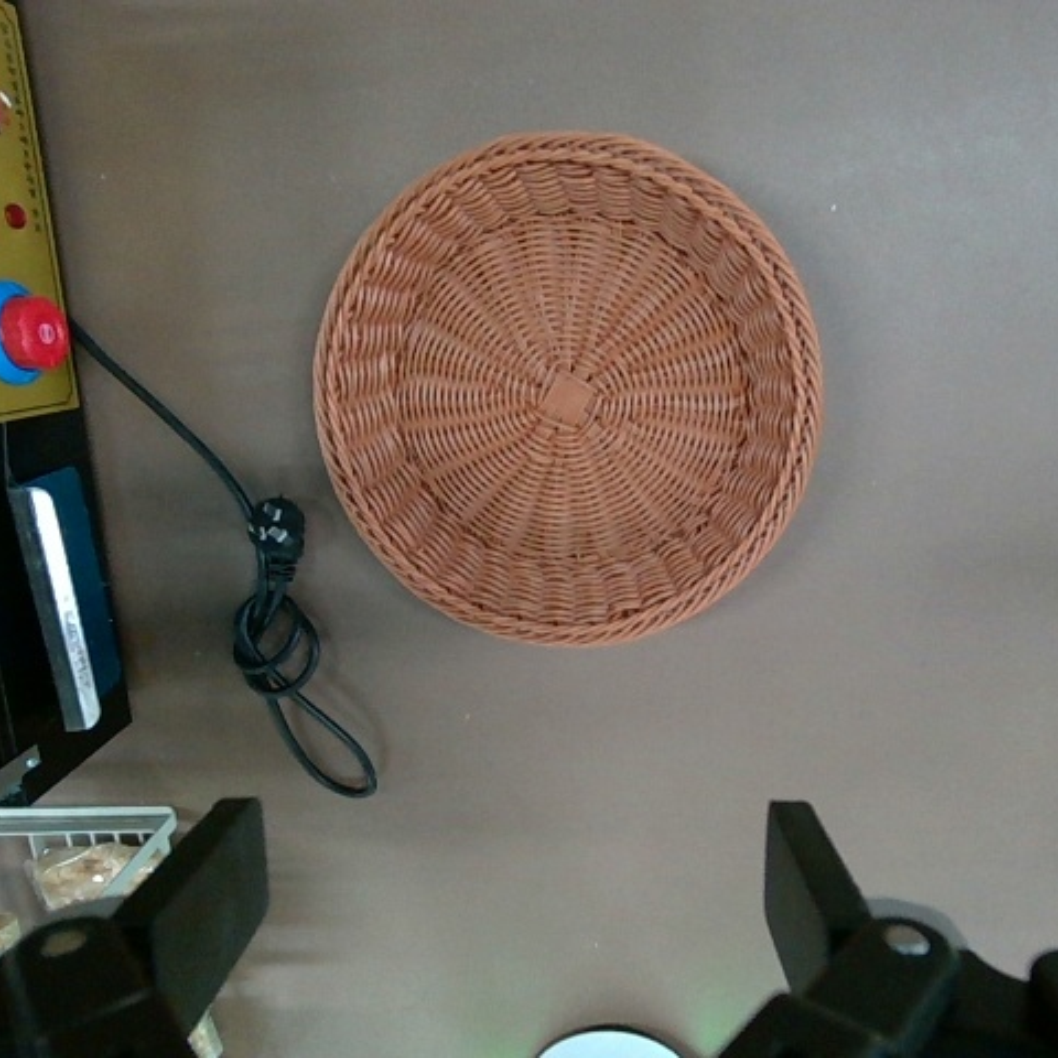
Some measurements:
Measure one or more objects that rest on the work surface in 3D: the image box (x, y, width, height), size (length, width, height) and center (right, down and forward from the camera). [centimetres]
- round wicker basket: [315, 132, 507, 514]; [28.3, 27.9, 5.9]; [2.3, -7.6, 51.4] cm

